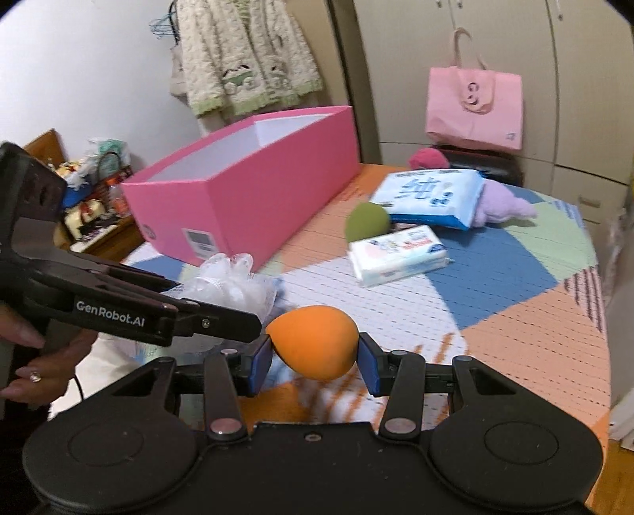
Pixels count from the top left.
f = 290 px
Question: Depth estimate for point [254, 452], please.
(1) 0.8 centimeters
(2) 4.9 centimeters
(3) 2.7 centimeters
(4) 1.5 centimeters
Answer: 2

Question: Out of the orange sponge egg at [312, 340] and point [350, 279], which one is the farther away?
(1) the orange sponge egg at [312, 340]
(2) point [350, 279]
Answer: 2

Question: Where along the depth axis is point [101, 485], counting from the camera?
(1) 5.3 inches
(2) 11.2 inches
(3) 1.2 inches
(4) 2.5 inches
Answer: 3

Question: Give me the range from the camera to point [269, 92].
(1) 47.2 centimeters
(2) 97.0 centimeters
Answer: 2

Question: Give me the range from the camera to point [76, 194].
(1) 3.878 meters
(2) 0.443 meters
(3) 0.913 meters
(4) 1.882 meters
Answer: 3

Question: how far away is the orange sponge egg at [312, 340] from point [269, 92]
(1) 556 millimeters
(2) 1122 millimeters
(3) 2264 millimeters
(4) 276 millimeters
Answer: 2

